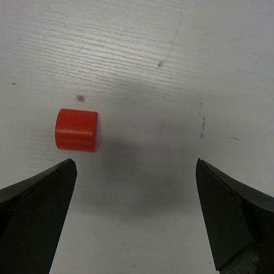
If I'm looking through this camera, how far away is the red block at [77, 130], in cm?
18.3cm
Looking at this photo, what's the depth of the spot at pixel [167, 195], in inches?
8.5in
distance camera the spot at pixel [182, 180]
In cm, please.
21.3cm
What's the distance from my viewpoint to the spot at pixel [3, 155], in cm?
20.1cm
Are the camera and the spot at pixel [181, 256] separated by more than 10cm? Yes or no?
yes
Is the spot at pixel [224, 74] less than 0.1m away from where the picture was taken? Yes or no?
no
